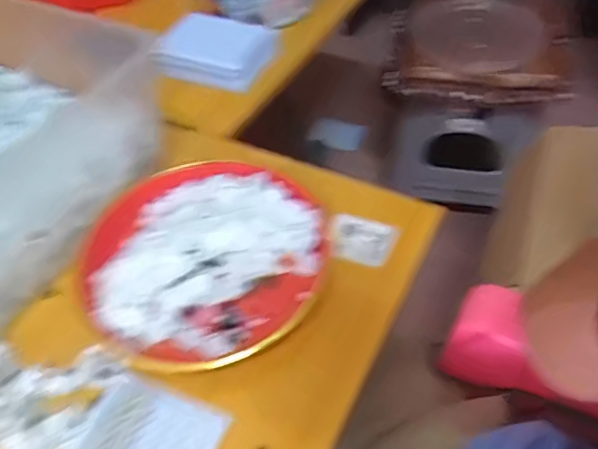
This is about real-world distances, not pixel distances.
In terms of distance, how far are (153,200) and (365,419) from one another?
27.9 cm

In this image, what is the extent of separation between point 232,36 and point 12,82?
23.9cm

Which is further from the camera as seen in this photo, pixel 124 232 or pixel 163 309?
pixel 124 232

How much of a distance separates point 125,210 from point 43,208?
0.066 metres

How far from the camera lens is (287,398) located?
394 mm

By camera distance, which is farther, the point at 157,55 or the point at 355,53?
the point at 355,53

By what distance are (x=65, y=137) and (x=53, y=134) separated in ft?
0.057

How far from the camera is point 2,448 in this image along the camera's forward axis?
0.370 m

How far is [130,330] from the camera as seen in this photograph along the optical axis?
0.424 m

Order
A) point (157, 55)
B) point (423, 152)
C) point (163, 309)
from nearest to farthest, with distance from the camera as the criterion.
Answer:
point (163, 309) → point (157, 55) → point (423, 152)

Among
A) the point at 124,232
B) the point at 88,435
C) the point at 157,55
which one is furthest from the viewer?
the point at 157,55

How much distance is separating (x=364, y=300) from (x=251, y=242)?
114 mm

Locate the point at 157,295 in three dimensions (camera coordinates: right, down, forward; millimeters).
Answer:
(-117, 59, 443)

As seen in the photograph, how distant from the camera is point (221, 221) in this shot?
0.482 meters

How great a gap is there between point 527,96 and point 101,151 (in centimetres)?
63.7

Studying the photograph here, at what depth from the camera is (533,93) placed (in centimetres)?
79.9

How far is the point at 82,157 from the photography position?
49.7 cm

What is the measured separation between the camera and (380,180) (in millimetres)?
1055

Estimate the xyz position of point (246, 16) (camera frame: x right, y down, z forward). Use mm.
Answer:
(-65, -258, 654)

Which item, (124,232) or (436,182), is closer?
(124,232)

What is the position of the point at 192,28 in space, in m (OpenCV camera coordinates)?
(-0.125, -0.231, 0.623)

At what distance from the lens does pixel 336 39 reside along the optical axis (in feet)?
4.927

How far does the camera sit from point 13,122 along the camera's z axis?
1.785 ft
